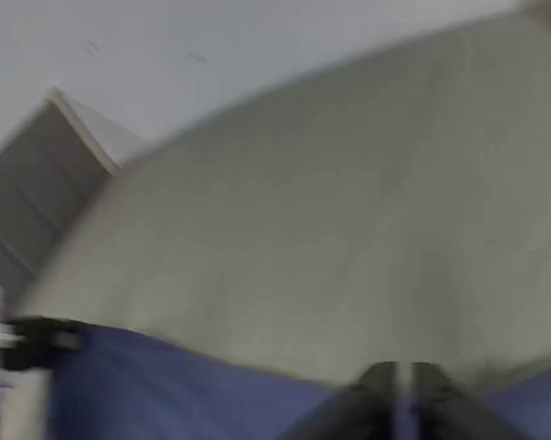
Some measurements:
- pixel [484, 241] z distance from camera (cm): 28.9
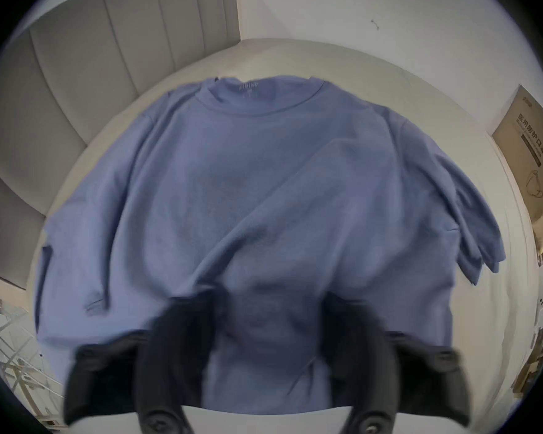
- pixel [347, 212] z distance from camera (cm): 15.7
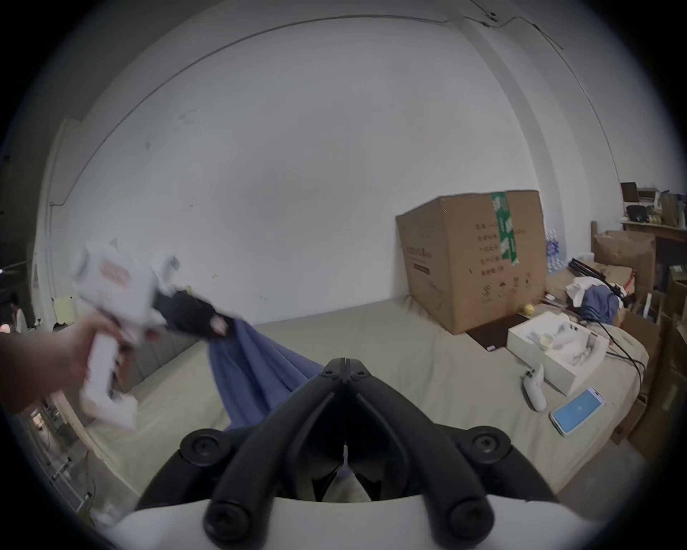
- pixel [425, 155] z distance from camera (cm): 112.5
